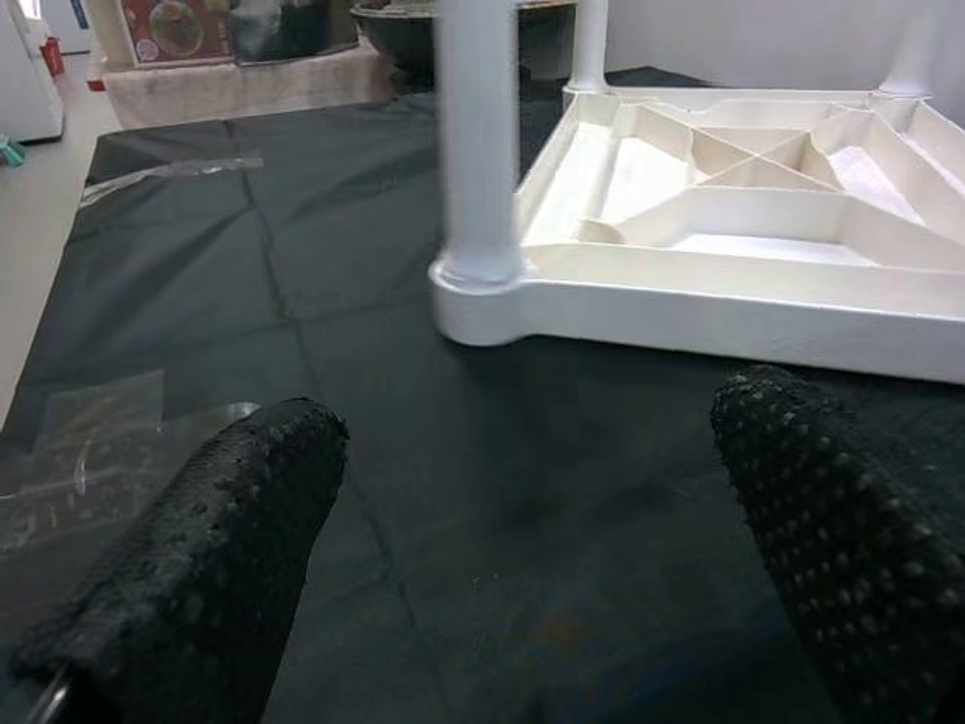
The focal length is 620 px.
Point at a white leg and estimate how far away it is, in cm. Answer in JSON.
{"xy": [477, 49], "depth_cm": 24.2}
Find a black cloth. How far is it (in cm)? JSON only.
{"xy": [534, 557], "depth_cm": 20.1}
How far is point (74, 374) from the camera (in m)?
0.292
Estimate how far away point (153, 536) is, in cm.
6.1
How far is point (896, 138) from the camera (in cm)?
46.4
